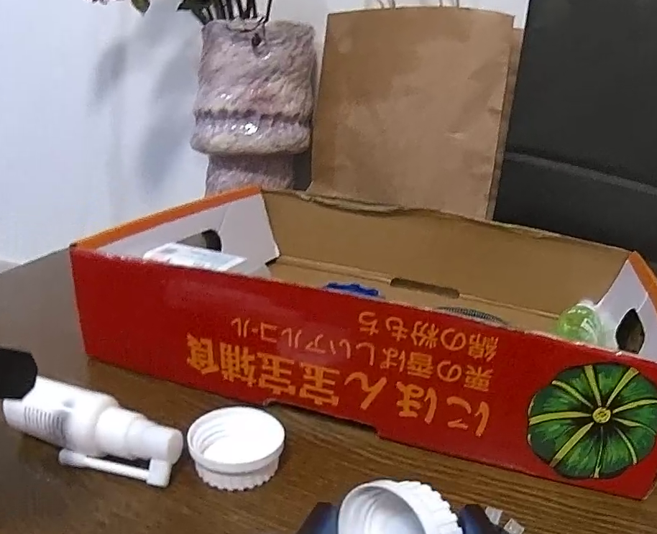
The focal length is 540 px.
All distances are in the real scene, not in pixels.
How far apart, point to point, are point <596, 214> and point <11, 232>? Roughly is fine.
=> 108 cm
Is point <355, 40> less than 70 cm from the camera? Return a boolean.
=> true
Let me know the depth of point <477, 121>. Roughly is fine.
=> 48 cm
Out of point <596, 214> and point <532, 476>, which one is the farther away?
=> point <596, 214>
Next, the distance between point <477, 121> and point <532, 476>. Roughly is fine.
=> 36 cm
